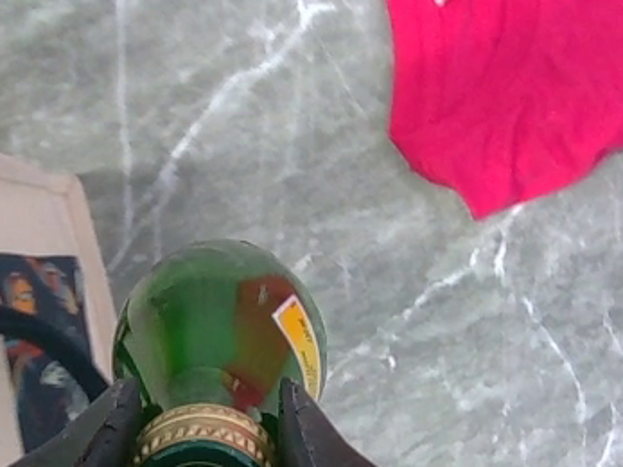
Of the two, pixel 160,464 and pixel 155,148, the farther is pixel 155,148.
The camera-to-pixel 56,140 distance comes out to 462 mm.
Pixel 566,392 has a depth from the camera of 451 mm.
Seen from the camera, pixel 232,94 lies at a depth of 464 mm.
